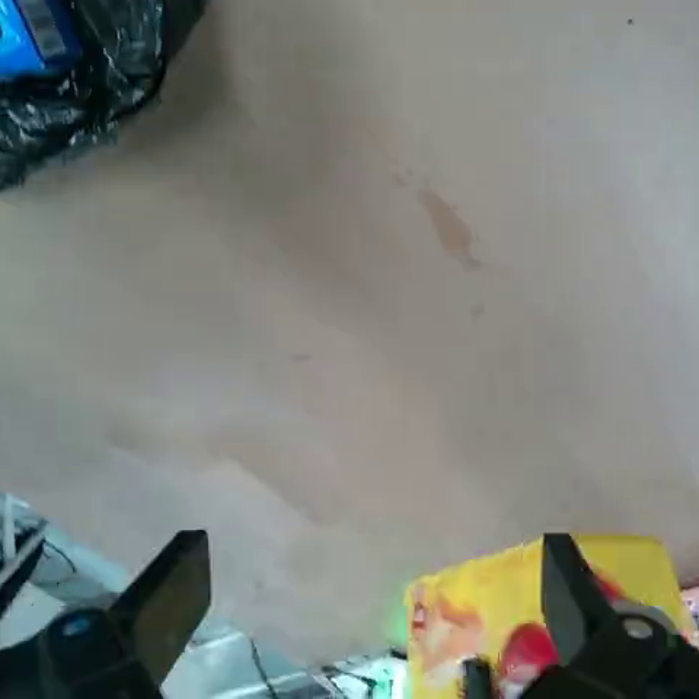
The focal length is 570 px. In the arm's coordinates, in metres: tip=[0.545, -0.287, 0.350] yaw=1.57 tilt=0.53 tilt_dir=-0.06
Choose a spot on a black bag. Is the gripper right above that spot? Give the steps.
Black bag: at (3, 127)
Where the gripper would land: (419, 145)
Offset right in the image ≈ -0.293 m
Offset up in the image ≈ 0.026 m
Image right, in the arm's axes = (cos(yaw), sin(yaw)) = (cos(1.57), sin(1.57)) = (0.001, 1.000)
Image up, in the arm's axes = (-sin(yaw), cos(yaw)) = (-1.000, 0.001)
Move = offset right × image right + offset up × image up = -0.293 × (0.001, 1.000) + 0.026 × (-1.000, 0.001) = (-0.026, -0.293) m
Target = tip + move = (0.545, -0.287) + (-0.026, -0.293) = (0.519, -0.580) m
Length of the move = √((-0.026)² + (-0.293)²) = 0.294 m
Lined up (within 0.02 m)? 0.294 ≥ 0.02, so no
